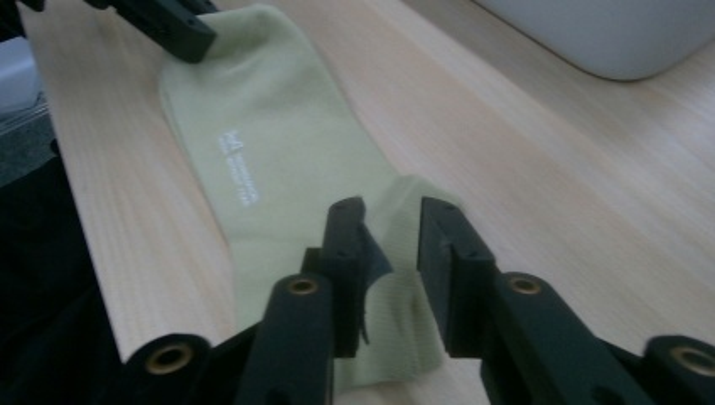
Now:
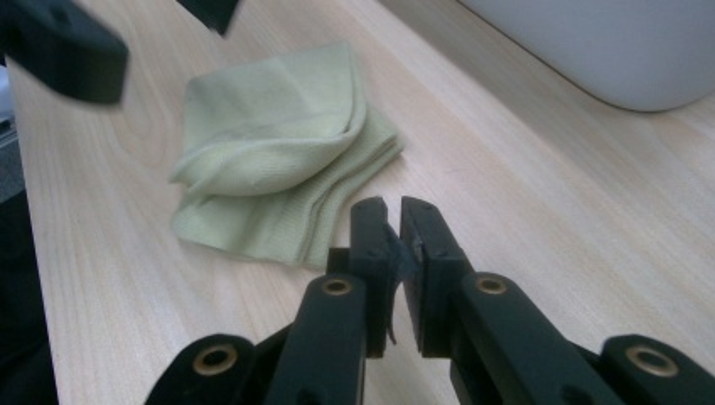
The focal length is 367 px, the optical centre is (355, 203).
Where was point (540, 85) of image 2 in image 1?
[537, 60]
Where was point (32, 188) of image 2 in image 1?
[67, 148]
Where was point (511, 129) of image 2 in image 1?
[514, 95]
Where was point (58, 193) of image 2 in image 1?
[93, 151]
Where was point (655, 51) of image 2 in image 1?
[635, 24]
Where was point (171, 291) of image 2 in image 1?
[214, 233]
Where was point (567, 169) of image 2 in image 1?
[563, 127]
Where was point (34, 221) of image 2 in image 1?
[72, 177]
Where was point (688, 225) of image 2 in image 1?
[663, 169]
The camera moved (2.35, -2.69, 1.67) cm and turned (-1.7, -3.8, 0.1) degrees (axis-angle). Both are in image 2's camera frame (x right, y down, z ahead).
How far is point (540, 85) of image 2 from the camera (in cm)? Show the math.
Match in image 1: (537, 60)
Lens distortion: small
Corrected for the turn = (537, 60) rotated by (1.7, 3.8, -0.1) degrees = (571, 41)
Shift in y = 41 - 85 = -44 px
Pixels from centre = 41 - 203 = -162 px
Depth = (focal length * move down - pixels from centre * move ahead) / shift = (367 * (-2.69) - (-162) * 1.67) / (-44) = (-987.23 - (-270.54)) / (-44) = -716.69 / (-44) = 16.3 cm
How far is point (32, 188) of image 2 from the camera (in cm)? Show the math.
Match in image 1: (67, 148)
Lens distortion: small
Corrected for the turn = (67, 148) rotated by (1.7, 3.8, -0.1) degrees = (103, 140)
Shift in x = 103 - 32 = 71 px
Pixels from centre = 103 - 355 = -252 px
Depth = (focal length * move right - pixels from centre * move ahead) / shift = (367 * 2.35 - (-252) * 1.67) / 71 = (862.45 - (-420.84)) / 71 = 1283.29 / 71 = 18.1 cm
